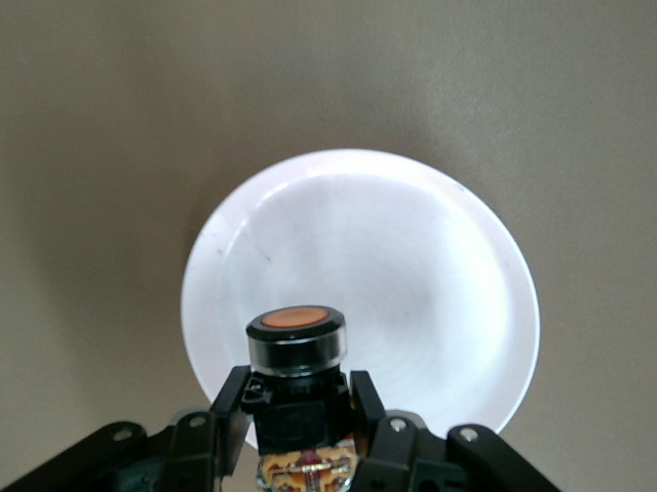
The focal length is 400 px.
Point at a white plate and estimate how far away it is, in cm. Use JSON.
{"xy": [368, 235], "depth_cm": 20.8}
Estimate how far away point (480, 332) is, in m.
0.206
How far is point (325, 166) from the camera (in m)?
0.196
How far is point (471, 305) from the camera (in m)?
0.205
